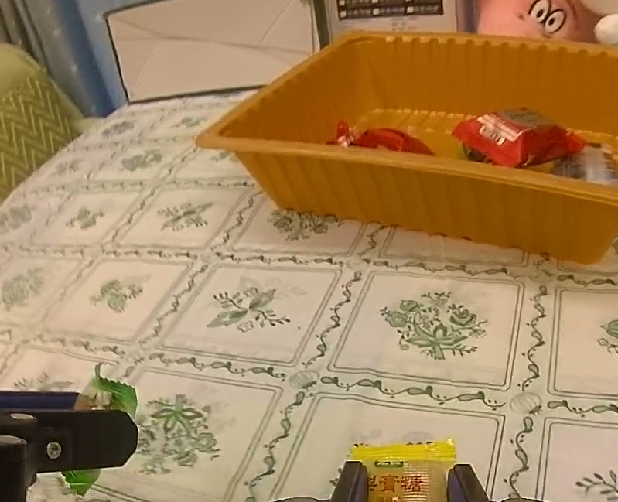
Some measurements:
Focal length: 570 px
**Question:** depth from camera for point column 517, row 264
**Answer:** 0.291 metres

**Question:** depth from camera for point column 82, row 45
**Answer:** 1.337 metres

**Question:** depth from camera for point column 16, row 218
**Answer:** 0.492 metres

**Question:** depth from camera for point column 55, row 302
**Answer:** 0.362 metres

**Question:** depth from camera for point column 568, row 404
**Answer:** 0.211 metres

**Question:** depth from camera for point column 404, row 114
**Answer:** 0.465 metres

